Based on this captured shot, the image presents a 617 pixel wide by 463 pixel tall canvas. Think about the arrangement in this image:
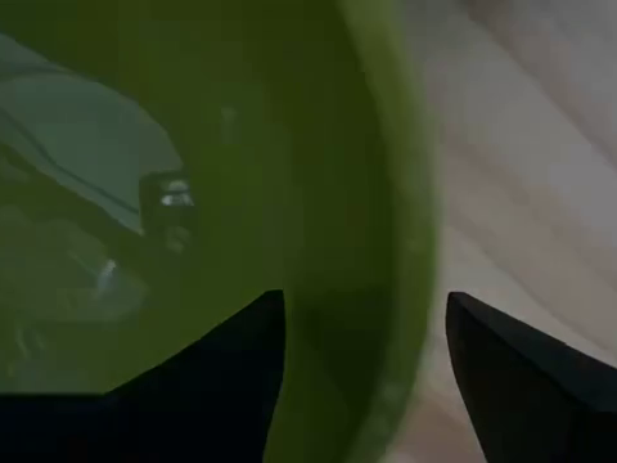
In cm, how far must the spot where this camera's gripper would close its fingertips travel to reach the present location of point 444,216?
5.6

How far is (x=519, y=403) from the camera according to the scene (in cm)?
7.0

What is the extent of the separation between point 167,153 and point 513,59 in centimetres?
11.8

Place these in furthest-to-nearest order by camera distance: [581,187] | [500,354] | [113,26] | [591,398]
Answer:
[581,187], [113,26], [500,354], [591,398]

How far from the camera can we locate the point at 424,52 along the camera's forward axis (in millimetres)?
134

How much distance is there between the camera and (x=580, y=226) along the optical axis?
0.15 m

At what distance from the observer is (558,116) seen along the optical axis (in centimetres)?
14.1

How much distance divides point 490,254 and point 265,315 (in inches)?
3.98

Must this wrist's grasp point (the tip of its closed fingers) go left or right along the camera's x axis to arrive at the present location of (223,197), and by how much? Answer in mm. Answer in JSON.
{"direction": "left", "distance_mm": 44}

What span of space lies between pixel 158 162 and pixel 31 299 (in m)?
0.07

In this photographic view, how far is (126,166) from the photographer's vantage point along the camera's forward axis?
138 mm

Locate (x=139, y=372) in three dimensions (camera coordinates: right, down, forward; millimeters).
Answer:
(-62, 51, 154)

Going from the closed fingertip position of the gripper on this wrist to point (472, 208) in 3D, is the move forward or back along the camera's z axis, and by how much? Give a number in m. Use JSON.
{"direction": "forward", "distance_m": 0.039}

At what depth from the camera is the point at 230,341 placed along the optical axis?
0.07 metres

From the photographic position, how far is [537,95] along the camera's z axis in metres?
0.14

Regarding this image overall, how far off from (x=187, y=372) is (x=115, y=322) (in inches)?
3.97

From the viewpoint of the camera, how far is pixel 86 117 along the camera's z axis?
0.13m

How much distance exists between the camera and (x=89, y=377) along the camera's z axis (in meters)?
0.15

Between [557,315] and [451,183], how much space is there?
71 millimetres

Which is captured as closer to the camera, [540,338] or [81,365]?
[540,338]

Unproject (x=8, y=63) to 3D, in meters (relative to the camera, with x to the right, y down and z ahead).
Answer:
(-0.090, -0.051, 0.129)

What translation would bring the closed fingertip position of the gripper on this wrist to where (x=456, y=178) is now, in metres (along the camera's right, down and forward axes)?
(0.037, -0.038, 0.036)

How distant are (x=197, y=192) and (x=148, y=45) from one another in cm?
4.7

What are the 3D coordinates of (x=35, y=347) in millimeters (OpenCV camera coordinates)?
(-97, 41, 151)

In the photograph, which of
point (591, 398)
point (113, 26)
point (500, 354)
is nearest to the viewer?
point (591, 398)
